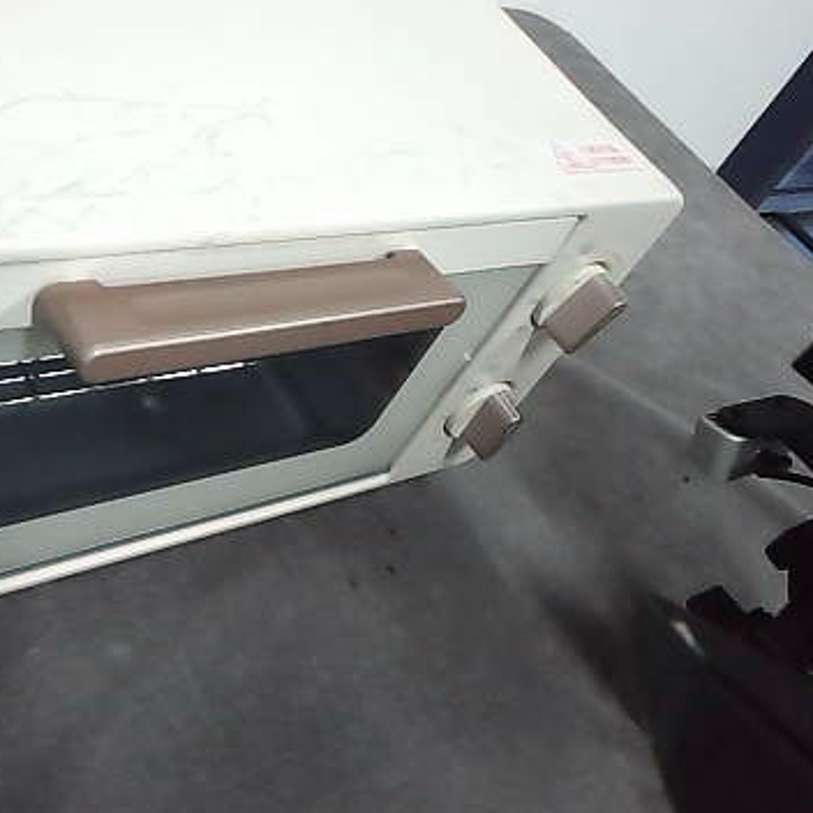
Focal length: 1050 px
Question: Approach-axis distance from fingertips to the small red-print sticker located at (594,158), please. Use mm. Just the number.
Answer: 298

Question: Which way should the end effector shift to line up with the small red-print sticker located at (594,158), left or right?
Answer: right

